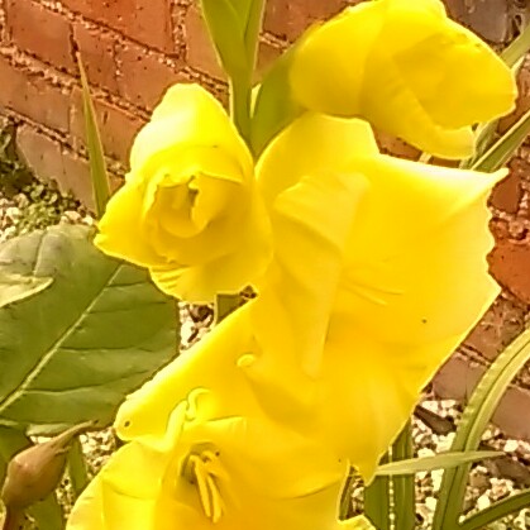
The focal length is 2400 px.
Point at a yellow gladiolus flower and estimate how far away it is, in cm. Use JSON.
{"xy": [363, 281], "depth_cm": 83.9}
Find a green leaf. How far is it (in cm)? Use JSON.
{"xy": [94, 146], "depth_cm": 128.2}
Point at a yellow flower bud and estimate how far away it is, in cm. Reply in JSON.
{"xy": [189, 201], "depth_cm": 80.7}
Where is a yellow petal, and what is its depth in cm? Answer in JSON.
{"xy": [306, 268], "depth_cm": 82.3}
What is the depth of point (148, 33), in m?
2.848
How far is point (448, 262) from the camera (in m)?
0.848
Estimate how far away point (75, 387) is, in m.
1.010
